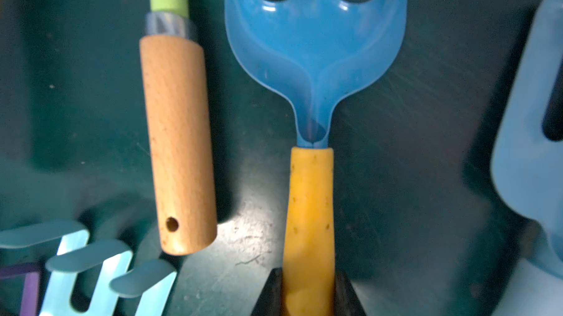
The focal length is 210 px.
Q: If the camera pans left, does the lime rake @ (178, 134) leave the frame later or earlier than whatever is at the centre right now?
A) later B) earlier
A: A)
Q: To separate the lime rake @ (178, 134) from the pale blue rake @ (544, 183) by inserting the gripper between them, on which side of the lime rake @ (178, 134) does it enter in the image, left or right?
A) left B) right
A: B)
